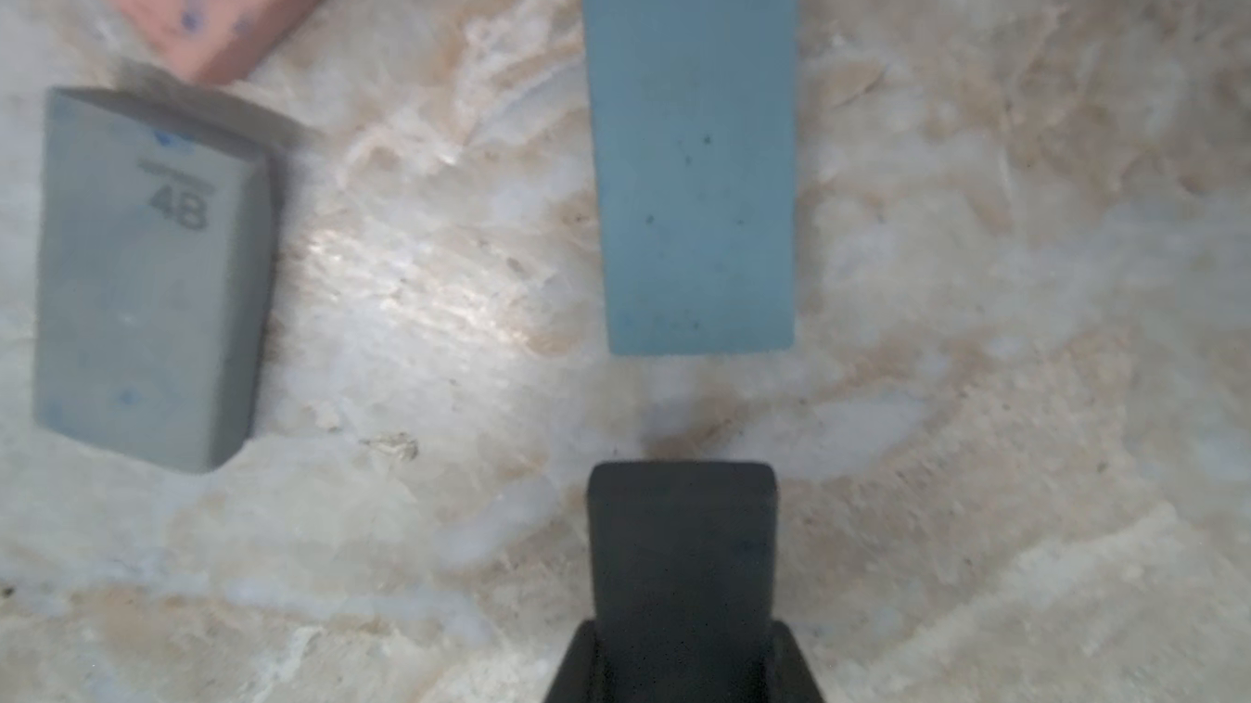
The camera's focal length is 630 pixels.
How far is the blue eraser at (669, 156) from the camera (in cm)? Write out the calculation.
Actual size ≈ 2.4 cm
Edge pixels: (594, 160), (796, 150)
Apparent size = √((796 - 594)² + (160 - 150)²) = 202 px
Depth = focal length × actual size / apparent size = 630 × 2.4 / 202 = 7.5 cm
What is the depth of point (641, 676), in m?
0.084
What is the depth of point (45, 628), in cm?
10.9
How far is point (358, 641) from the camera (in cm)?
10.9
